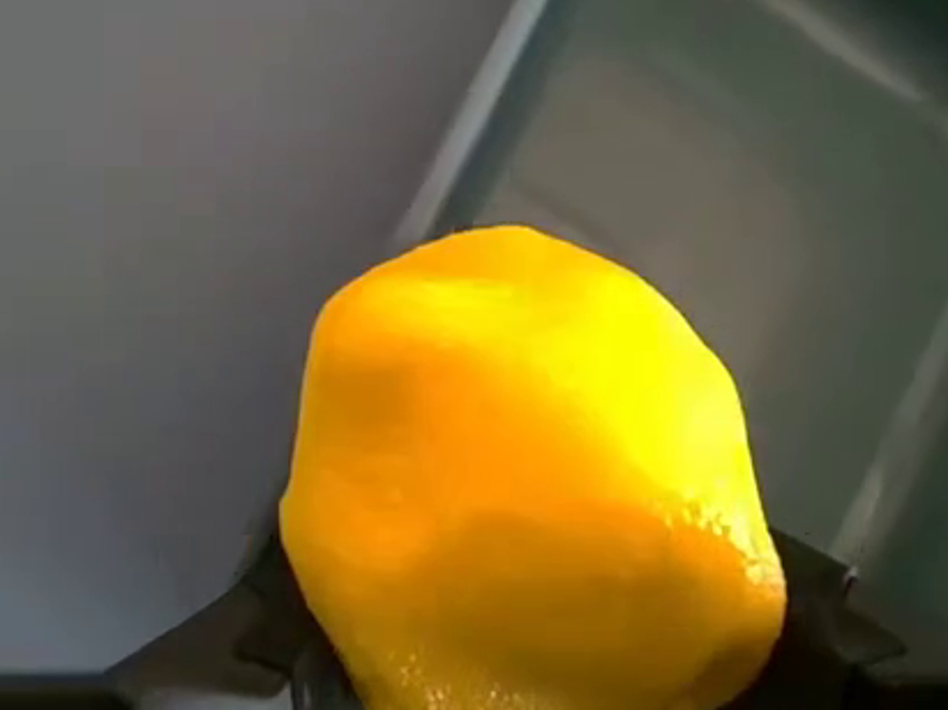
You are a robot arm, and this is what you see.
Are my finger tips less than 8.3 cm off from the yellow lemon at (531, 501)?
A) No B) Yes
B
